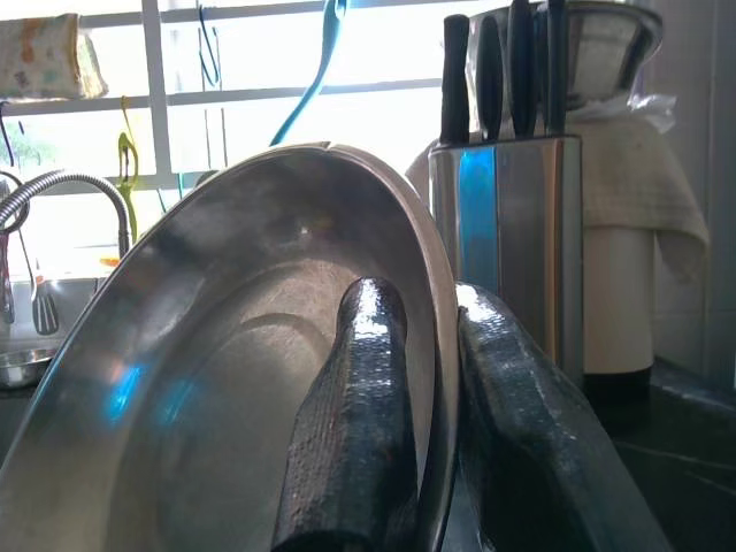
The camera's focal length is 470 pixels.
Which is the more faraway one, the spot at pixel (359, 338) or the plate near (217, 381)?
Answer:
plate near (217, 381)
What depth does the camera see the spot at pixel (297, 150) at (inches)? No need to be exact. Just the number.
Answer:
6
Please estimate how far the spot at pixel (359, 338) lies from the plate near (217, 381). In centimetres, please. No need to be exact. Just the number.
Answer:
12
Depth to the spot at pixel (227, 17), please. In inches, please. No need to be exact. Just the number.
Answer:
24
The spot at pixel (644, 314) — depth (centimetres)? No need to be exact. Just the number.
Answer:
44
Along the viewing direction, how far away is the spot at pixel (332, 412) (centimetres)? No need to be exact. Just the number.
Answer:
6
